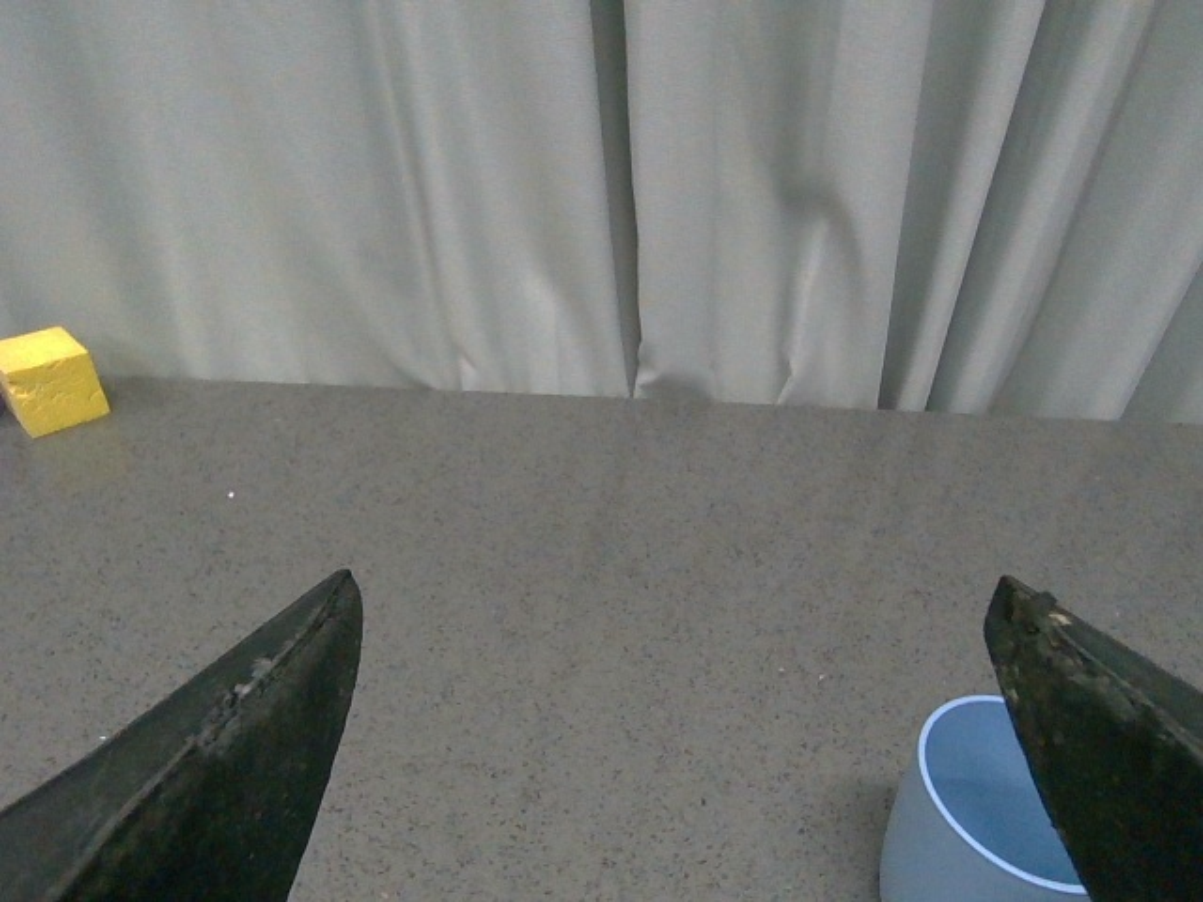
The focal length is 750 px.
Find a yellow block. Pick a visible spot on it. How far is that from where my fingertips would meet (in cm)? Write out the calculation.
Where the fingertips would meet: pixel (676, 598), depth ≈ 10.2 cm
Yellow block: pixel (49, 380), depth ≈ 58.3 cm
Ahead = object depth - fingertip depth = 58.3 - 10.2 = 48.1 cm
Right of the fingertips ≈ -44.2 cm
Down from the fingertips ≈ -8.2 cm
Straight-line distance = √(ahead² + right² + down²) = √(48.1² + (-44.2)² + (-8.2)²) = 65.8 cm
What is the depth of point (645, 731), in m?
0.398
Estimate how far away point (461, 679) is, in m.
0.420
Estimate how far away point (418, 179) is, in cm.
57.7
